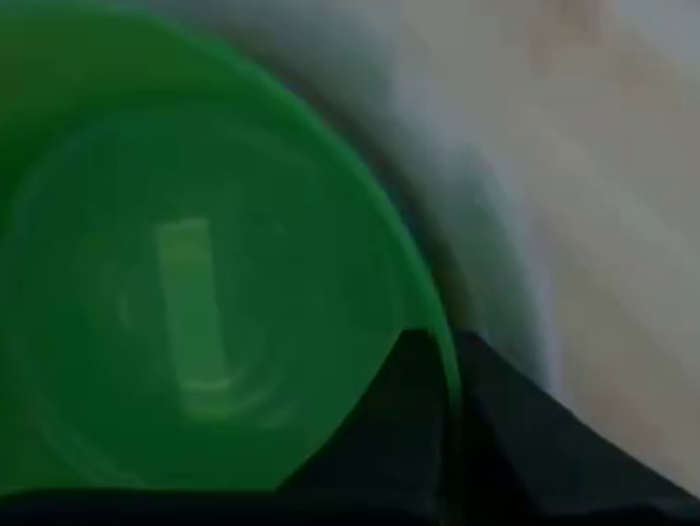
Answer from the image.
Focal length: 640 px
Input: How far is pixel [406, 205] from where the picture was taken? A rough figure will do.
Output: 8 inches, roughly.
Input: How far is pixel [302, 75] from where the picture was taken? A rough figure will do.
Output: 9 inches, roughly.
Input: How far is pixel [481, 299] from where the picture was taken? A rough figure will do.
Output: 8 inches, roughly.
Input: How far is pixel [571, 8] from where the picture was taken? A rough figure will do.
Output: 8 inches, roughly.
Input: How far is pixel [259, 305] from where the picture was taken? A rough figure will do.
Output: 7 inches, roughly.
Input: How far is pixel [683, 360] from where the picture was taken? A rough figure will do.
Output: 7 inches, roughly.
